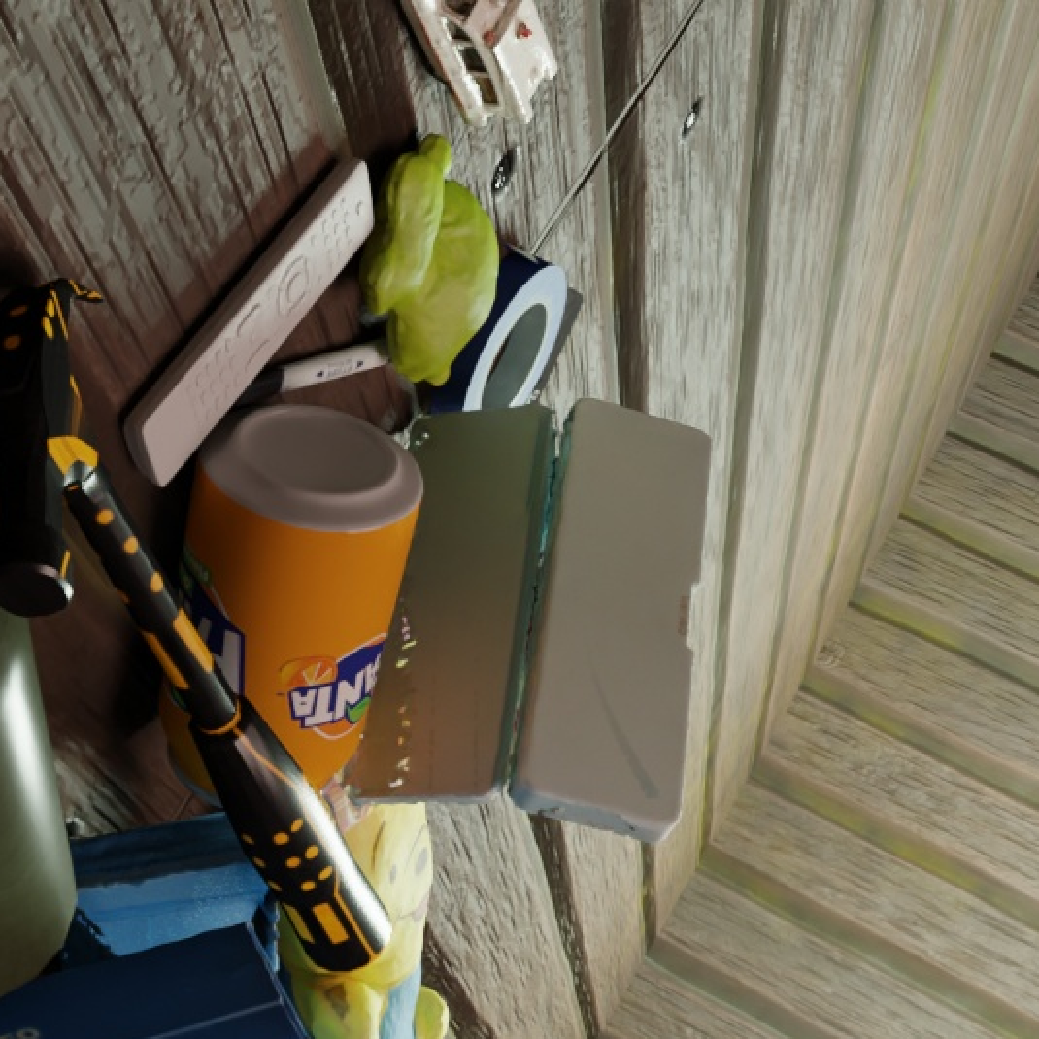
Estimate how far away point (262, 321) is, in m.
0.590
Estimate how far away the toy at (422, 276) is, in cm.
67.4
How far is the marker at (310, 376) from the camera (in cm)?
67.4
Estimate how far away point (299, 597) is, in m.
0.612
